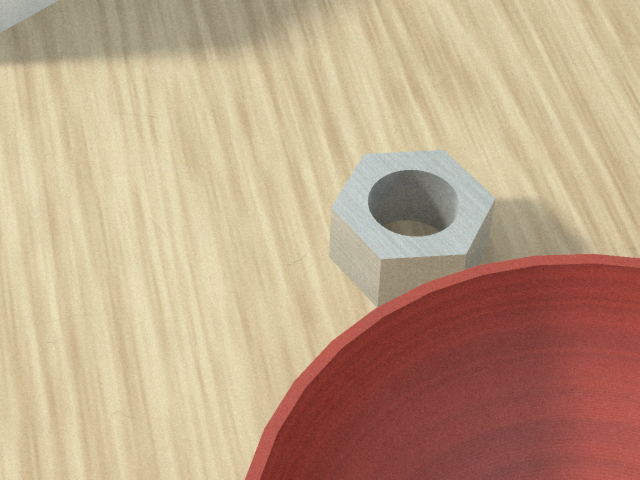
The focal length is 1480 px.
From the lens, the spot at x=385, y=197 is about 40.9 centimetres away.
The nut @ x=411, y=198 sits 41.2 centimetres from the camera.
Between the nut @ x=411, y=198 and the spot at x=304, y=372, the distance is 10.2 centimetres.
Of the spot at x=428, y=430 and the spot at x=395, y=206, the camera is farther from the spot at x=395, y=206.
From where the picture was taken, the spot at x=304, y=372 is about 32.3 centimetres away.
The real-world distance between the spot at x=428, y=430 and the spot at x=385, y=197 is approximately 8.3 centimetres.
Looking through the camera, the spot at x=409, y=277 is about 38.8 centimetres away.
